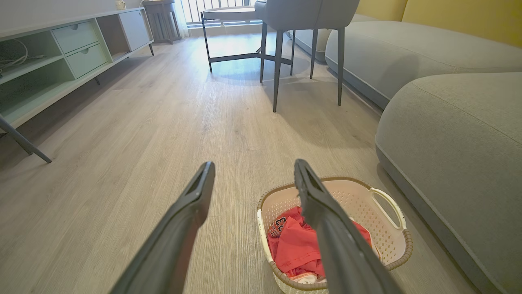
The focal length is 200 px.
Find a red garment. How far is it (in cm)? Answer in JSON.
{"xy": [292, 236], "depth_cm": 47.7}
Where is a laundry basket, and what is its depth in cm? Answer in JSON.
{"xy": [354, 194], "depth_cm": 51.7}
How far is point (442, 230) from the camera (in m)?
0.454
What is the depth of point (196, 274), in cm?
48.9
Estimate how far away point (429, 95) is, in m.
0.517
